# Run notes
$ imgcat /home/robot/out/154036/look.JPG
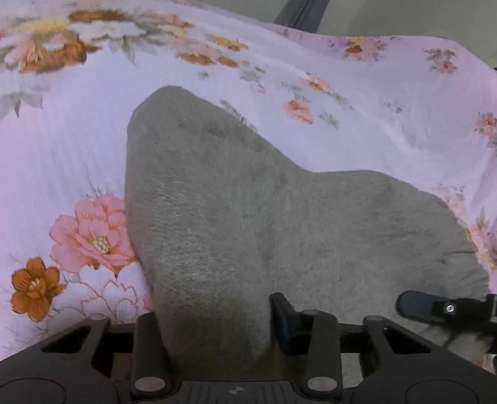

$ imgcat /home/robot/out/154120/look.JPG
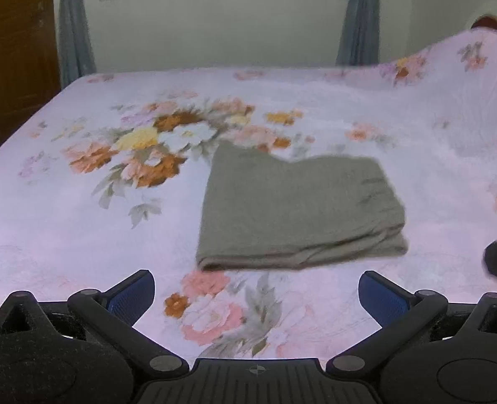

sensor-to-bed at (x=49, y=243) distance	411 mm.
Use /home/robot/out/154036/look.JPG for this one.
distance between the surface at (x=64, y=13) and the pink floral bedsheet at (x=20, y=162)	459 mm.
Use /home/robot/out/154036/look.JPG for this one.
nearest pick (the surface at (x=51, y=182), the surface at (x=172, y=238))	The surface at (x=172, y=238).
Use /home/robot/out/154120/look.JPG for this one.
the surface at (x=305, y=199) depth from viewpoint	448 mm.
